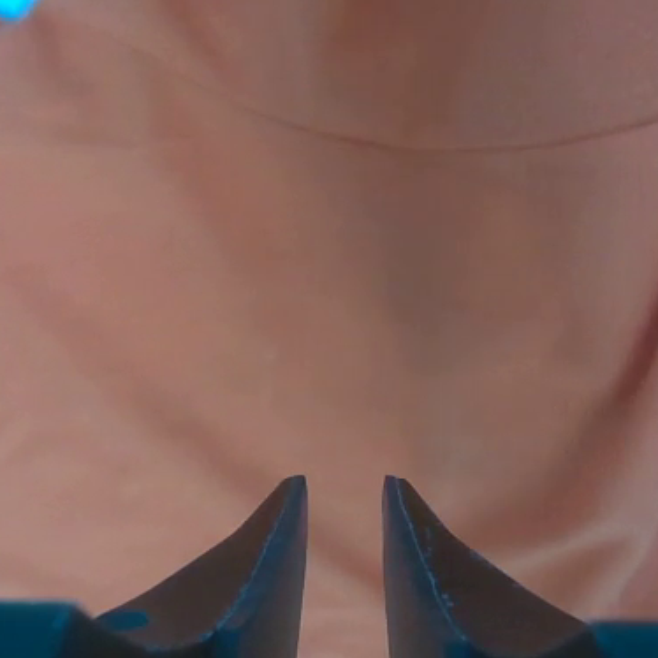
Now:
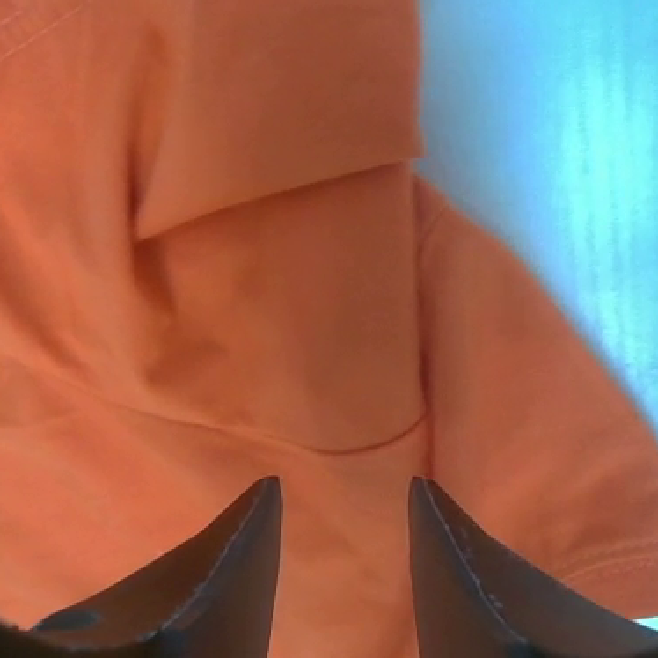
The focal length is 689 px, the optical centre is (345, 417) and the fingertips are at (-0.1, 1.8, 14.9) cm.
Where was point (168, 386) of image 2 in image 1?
[336, 82]
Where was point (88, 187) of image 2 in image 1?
out of view
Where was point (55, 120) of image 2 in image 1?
out of view
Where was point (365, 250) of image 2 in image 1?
out of view
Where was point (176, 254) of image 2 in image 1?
out of view
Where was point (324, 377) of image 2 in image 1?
[562, 47]
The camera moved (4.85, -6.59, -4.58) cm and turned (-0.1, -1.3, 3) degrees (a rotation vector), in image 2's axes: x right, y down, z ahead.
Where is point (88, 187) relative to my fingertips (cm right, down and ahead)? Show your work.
Match in image 1: out of view, so can't triangulate
Depth by eye ≈ 16.8 cm
Right of the camera = (x - centre x) · depth / focal length = (88 - 345) · 16.8 / 689 = -6.3 cm
Down from the camera = (y - centre y) · depth / focal length = (187 - 417) · 16.8 / 689 = -5.6 cm
From the fingertips = (right, down, depth) - fingertips = (-6.3, -5.6, 16.8) - (-0.1, 1.8, 14.9) = (-6.2, -7.4, 1.9) cm
Would closing now pinch that exact spot? no
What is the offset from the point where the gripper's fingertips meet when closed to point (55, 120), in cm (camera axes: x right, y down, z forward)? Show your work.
Match in image 1: out of view, so can't triangulate
Depth by eye ≈ 16.6 cm
Right of the camera = (x - centre x) · depth / focal length = (55 - 345) · 16.6 / 689 = -7.0 cm
Down from the camera = (y - centre y) · depth / focal length = (120 - 417) · 16.6 / 689 = -7.2 cm
From the fingertips = (right, down, depth) - fingertips = (-7.0, -7.2, 16.6) - (-0.1, 1.8, 14.9) = (-6.9, -9.0, 1.7) cm
Would closing now pinch that exact spot? no
